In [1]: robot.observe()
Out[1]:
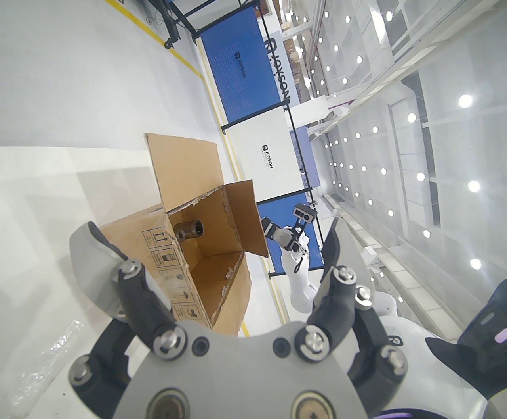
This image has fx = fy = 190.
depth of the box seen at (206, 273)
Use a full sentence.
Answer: The box seen at (206, 273) is at a depth of 54.3 cm.
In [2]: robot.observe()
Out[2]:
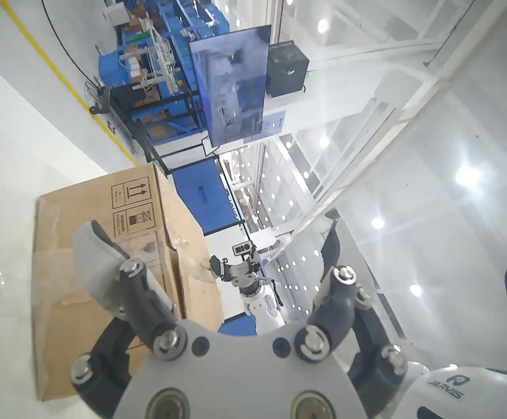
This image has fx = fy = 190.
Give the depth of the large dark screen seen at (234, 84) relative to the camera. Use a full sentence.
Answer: Relative to the camera, the large dark screen seen at (234, 84) sits at a depth of 208.9 cm.
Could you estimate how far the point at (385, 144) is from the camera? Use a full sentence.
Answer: Judging by eye, the point at (385, 144) is 420.1 cm from the camera.
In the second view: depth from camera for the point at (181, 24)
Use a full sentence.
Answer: Relative to the camera, the point at (181, 24) sits at a depth of 345.7 cm.
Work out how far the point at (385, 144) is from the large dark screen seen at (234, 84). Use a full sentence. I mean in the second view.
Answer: The distance from the point at (385, 144) to the large dark screen seen at (234, 84) is 399.9 cm.
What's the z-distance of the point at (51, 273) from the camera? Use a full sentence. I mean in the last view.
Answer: Along the camera's viewing axis, the point at (51, 273) is 20.1 cm out.
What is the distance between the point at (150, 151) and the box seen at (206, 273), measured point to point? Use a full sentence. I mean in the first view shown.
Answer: The straight-line distance between the point at (150, 151) and the box seen at (206, 273) is 38.1 cm.
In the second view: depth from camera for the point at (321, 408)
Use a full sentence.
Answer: Looking through the camera, the point at (321, 408) is about 4.3 cm away.
